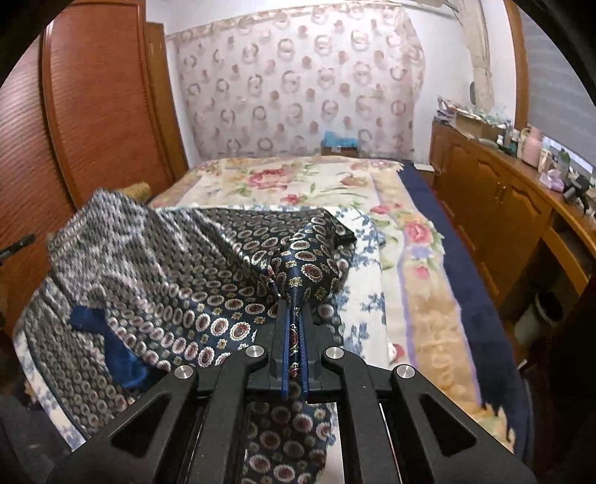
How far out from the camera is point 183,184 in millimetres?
1202

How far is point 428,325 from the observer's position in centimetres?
45.0

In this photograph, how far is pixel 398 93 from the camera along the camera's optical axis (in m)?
1.476

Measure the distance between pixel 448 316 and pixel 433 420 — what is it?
0.551m

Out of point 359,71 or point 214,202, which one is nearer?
point 214,202

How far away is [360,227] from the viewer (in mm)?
333

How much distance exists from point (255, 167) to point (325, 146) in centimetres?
77.7

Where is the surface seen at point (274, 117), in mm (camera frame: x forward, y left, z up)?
(1852, 156, 1182)

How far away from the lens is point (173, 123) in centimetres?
184.8

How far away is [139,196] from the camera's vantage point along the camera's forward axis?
0.466 meters

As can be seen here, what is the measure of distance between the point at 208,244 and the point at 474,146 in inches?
63.57

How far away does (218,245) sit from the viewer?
0.678ft

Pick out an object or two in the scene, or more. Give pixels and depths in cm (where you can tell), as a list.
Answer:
- floral bedspread [298, 179]: 118.0 cm
- wooden cabinet [495, 209]

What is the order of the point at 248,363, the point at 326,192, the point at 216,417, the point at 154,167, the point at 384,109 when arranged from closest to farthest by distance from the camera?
the point at 216,417
the point at 248,363
the point at 326,192
the point at 154,167
the point at 384,109

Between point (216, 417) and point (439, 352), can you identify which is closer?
point (216, 417)

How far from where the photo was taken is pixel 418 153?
1791 millimetres

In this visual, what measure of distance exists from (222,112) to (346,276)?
220.3cm

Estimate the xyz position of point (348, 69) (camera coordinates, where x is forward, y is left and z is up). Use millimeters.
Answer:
(1465, -477, 1499)
